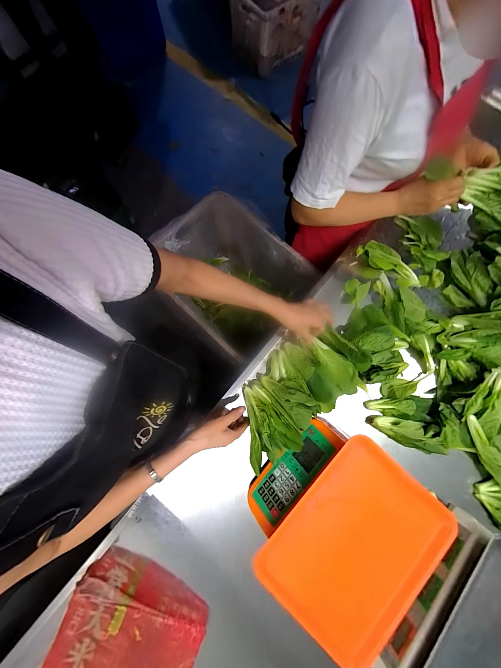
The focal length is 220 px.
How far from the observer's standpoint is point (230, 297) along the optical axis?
1.391 ft

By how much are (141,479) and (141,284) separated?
0.312 meters

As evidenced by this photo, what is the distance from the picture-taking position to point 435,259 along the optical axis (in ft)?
1.981

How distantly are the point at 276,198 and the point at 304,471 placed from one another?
5.637 ft

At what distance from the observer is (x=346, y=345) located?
48.6 centimetres

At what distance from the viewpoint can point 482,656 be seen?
1.249 ft

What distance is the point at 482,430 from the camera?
485 mm

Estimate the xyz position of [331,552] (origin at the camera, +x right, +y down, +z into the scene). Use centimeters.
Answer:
(14.2, 38.4, 39.0)

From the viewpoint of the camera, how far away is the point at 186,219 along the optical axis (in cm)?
80.8

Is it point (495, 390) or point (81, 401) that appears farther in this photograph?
point (495, 390)

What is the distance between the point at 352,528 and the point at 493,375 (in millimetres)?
442

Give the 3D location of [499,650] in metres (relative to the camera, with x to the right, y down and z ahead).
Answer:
(0.428, 0.544, 0.382)

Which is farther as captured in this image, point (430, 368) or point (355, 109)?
point (430, 368)

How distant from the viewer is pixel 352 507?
0.404 m

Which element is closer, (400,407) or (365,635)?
(365,635)

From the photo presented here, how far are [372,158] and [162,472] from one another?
2.281ft

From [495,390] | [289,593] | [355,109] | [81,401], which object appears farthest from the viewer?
[495,390]

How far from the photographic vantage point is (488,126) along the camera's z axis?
796 millimetres

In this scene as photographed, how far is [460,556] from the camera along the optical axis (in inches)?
16.42

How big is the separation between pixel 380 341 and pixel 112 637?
0.834 meters

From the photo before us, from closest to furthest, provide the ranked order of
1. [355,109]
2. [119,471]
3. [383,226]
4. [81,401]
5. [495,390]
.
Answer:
[81,401]
[119,471]
[355,109]
[495,390]
[383,226]

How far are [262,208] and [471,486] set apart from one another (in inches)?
70.41

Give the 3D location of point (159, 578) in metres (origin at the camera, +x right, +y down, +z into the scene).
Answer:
(-0.201, 0.538, 0.490)
